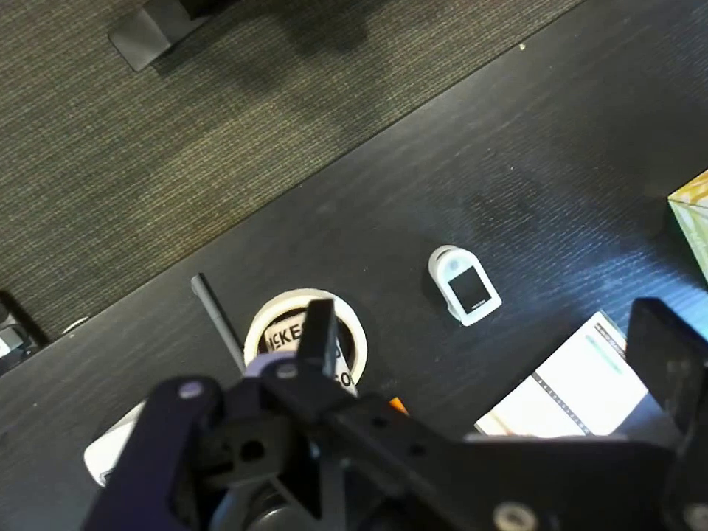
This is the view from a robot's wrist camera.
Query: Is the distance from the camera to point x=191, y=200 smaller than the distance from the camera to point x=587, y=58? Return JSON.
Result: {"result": false}
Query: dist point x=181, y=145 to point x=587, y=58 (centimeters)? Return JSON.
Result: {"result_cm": 86.4}
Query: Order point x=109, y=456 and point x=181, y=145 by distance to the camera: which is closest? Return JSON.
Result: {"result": "point x=109, y=456"}
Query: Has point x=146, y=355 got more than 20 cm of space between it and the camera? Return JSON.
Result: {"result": true}
